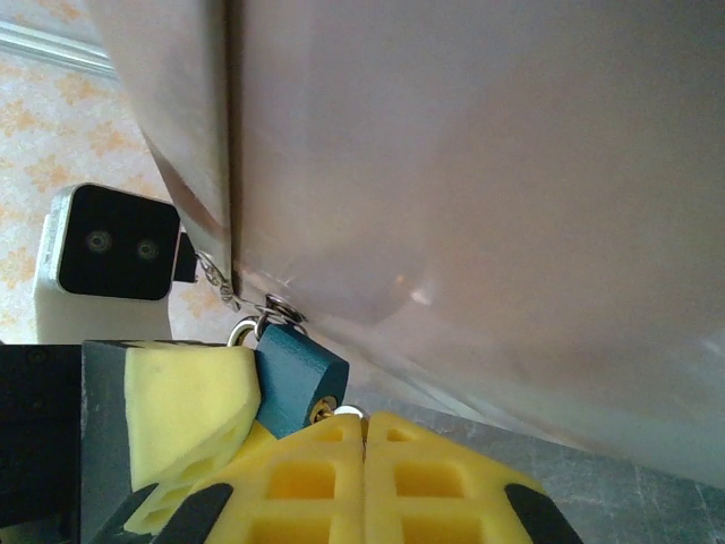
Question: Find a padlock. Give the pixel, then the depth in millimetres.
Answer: 297,381, 101 millimetres

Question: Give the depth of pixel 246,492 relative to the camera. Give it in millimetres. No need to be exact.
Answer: About 62 millimetres

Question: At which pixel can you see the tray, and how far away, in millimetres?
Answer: Not found

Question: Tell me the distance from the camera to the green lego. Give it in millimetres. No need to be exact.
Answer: Not in view

